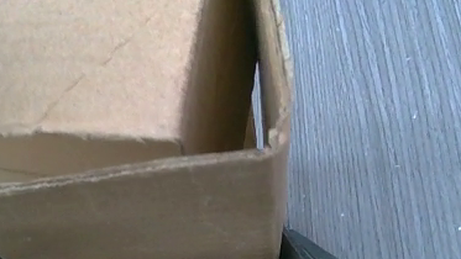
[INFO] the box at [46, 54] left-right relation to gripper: Left
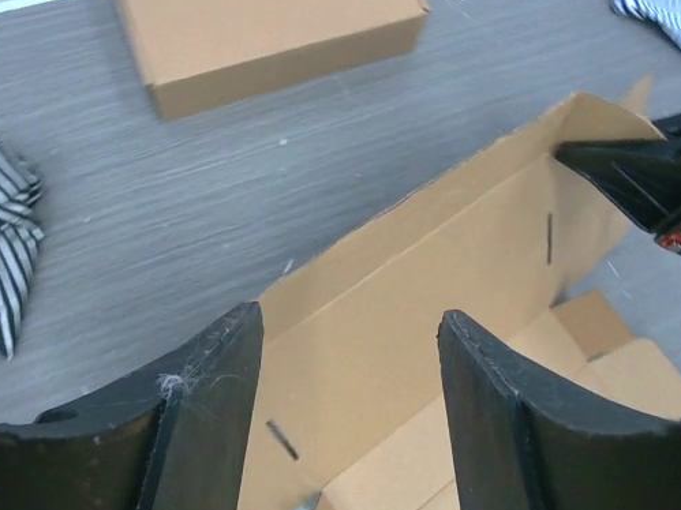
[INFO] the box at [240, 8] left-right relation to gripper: Left
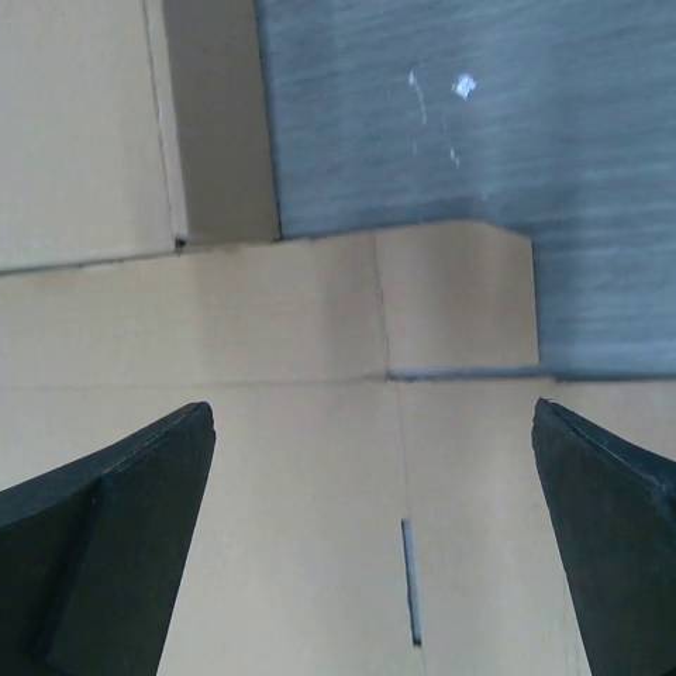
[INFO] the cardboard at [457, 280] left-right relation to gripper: Right
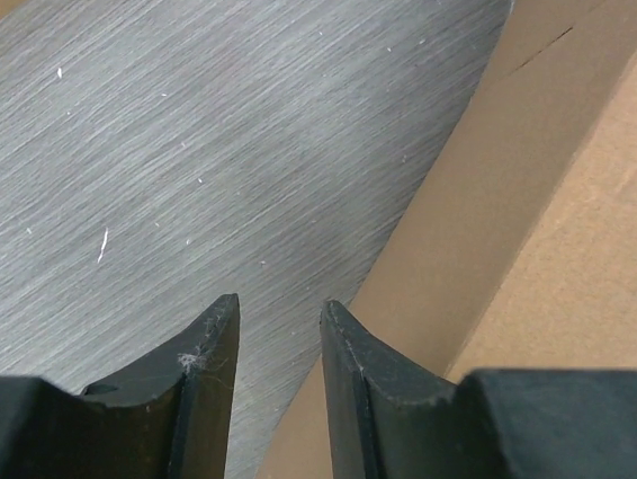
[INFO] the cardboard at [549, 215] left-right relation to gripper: Right
